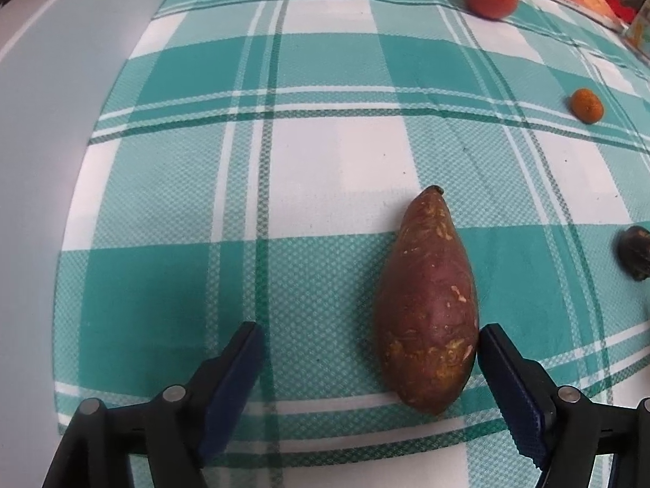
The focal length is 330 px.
Before the grasp: does the sweet potato located at (424, 311) fit within a 2 centimetres grip aperture? Format: JSON
Answer: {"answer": false}
Which is closer: the sweet potato located at (424, 311), the small orange located at (585, 103)? Format: JSON
Answer: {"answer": "sweet potato"}
What is the true 3D distance from the small orange located at (585, 103) to the sweet potato located at (424, 311), in centimetres? Format: JSON
Answer: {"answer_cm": 24}
